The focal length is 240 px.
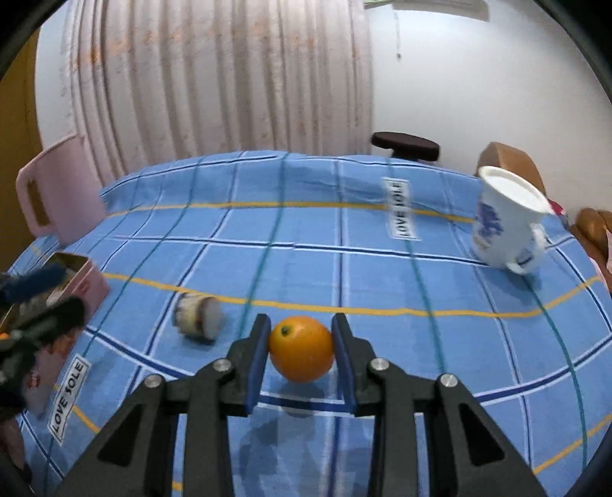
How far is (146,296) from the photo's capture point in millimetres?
201

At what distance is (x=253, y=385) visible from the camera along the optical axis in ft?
0.24

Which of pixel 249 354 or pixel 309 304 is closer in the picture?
pixel 249 354

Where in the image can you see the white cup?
(505, 225)

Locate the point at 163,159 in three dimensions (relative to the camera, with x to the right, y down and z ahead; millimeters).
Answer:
(-650, -492, 915)

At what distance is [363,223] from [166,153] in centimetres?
106.1

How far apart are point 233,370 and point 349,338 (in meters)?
0.05

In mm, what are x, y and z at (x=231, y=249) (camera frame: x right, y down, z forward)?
(-74, -13, 252)

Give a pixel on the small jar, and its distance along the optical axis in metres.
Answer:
(199, 317), 0.150 metres

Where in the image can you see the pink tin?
[90,281]

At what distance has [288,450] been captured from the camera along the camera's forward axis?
4.02 inches

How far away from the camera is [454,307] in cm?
17.1

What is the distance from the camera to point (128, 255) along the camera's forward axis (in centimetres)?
25.8

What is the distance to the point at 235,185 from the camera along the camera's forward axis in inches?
12.87

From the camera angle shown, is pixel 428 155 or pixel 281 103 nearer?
pixel 281 103

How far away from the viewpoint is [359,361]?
0.265 feet

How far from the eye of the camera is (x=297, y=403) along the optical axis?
4.94 inches

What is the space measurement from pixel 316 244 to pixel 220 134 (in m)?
1.18

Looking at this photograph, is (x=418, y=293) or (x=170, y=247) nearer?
(x=418, y=293)

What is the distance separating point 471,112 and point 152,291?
2563 millimetres

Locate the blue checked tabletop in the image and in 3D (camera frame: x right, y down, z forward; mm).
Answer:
(344,267), at (44, 6, 219)
